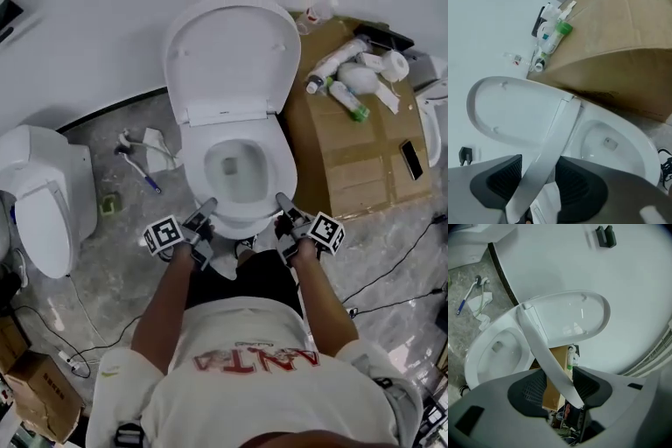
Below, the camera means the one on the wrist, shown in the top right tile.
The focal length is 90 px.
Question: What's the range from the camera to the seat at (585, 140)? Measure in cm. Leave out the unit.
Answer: 53.8

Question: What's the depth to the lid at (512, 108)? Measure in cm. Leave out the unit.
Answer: 41.2

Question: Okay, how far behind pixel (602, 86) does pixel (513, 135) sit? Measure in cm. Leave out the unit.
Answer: 15.7

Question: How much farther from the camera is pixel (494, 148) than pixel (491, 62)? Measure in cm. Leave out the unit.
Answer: 17.2

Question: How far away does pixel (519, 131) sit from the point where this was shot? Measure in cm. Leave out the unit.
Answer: 46.4

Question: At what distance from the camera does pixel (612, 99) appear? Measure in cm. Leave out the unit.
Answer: 42.5

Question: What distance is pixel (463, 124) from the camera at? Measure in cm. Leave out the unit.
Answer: 43.7

